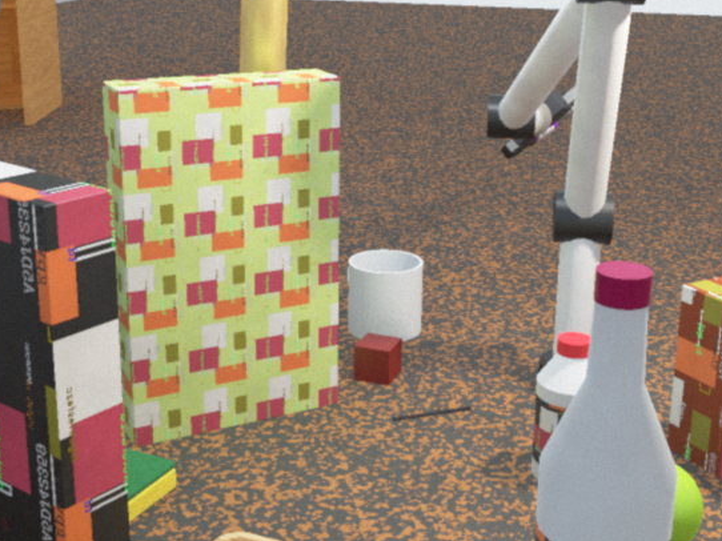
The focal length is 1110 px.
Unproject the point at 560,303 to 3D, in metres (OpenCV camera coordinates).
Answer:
(0.201, 0.033, 1.117)

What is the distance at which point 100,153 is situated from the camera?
215.4 cm

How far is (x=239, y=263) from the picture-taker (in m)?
1.023

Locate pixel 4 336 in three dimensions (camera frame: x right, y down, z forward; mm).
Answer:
(-241, 44, 766)

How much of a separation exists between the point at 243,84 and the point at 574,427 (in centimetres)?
49.9

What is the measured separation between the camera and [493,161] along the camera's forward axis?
2.139 metres

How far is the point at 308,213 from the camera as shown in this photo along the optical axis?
1.041 meters

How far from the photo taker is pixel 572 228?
107.5 centimetres

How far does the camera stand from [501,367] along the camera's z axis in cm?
120.8

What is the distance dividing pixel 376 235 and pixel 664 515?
1095 mm

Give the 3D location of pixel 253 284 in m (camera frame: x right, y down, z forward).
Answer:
(-0.099, 0.013, 1.036)

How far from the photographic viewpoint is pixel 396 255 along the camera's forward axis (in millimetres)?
1321

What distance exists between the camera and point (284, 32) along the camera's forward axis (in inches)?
42.00

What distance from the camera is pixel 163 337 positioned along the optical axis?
1010 mm
